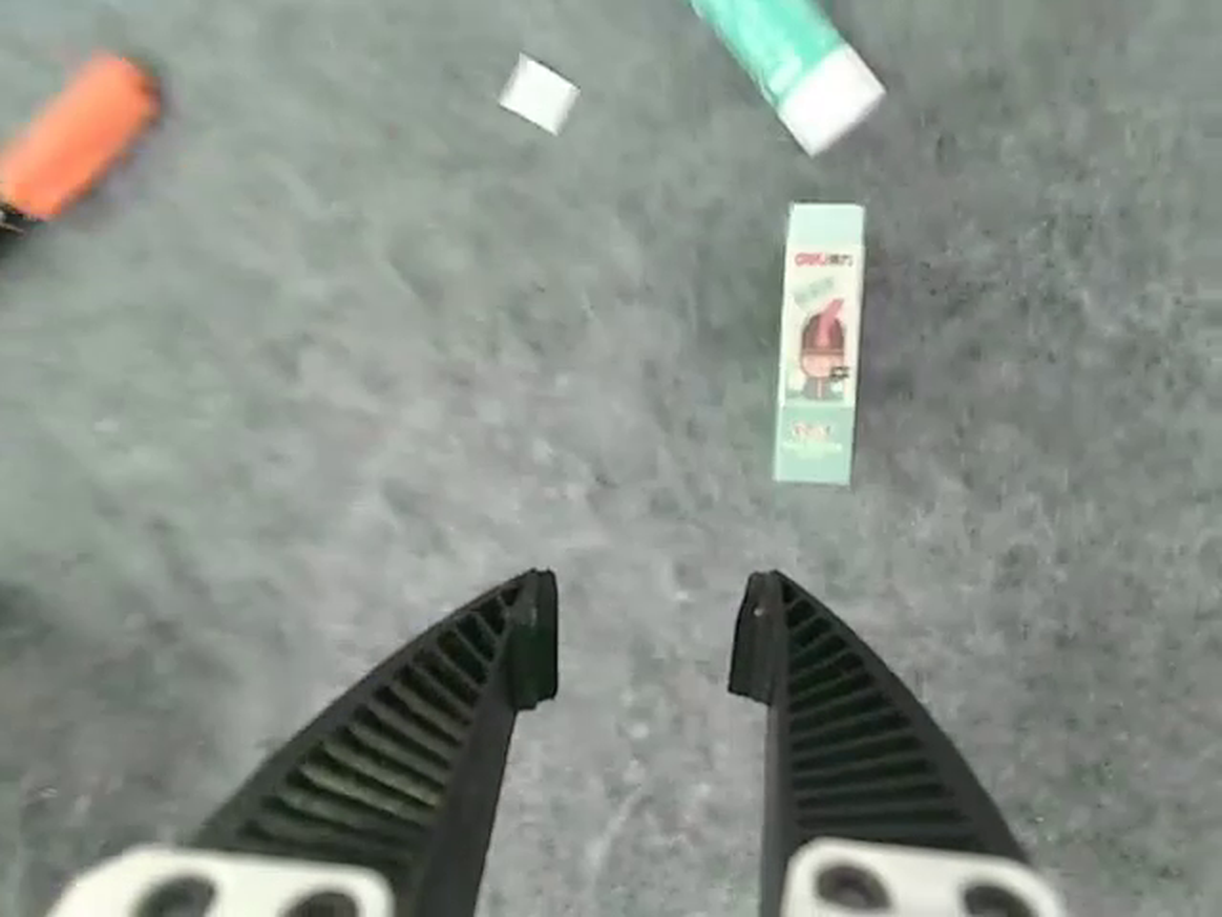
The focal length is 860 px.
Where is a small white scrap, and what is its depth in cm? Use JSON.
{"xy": [541, 96], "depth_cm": 19.9}
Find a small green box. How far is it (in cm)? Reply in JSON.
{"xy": [825, 243], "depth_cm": 17.8}
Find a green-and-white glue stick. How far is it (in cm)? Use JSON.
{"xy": [812, 77], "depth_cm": 17.8}
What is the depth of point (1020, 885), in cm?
7.2
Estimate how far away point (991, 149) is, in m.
0.191
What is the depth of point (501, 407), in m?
0.207
